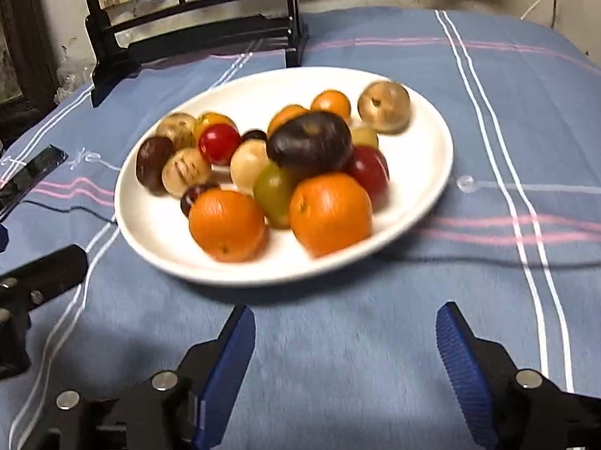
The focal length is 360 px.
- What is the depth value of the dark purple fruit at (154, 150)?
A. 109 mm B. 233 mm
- B
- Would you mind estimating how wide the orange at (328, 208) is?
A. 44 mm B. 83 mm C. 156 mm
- A
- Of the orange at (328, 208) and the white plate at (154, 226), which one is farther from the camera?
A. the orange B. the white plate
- B
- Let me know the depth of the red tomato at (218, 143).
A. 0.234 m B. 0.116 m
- A
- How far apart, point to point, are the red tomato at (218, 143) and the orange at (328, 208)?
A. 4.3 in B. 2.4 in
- A
